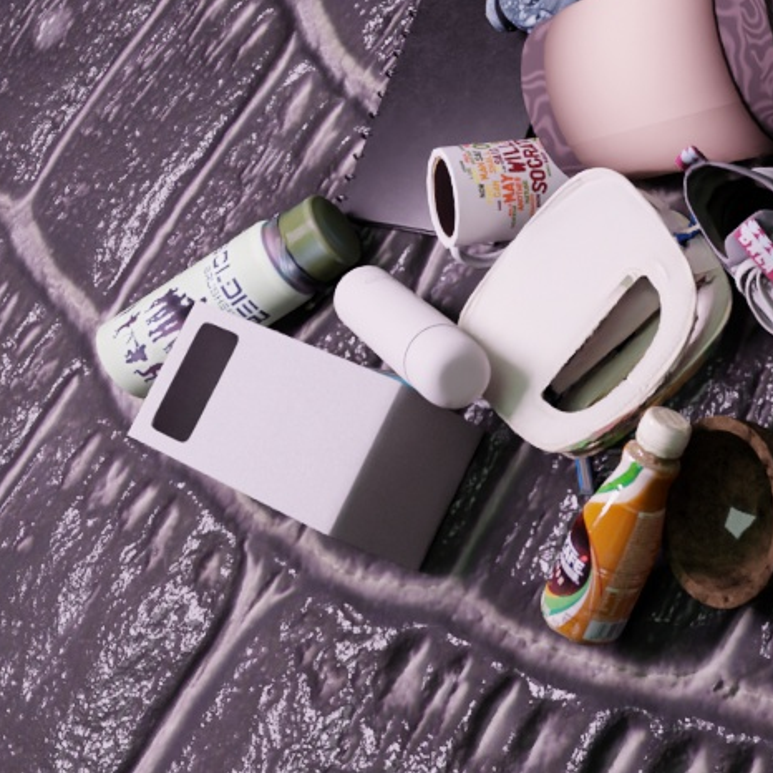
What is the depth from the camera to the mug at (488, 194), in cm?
115.4
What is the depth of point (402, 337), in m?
1.075
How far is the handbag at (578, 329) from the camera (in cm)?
105.5
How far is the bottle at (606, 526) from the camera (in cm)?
99.0
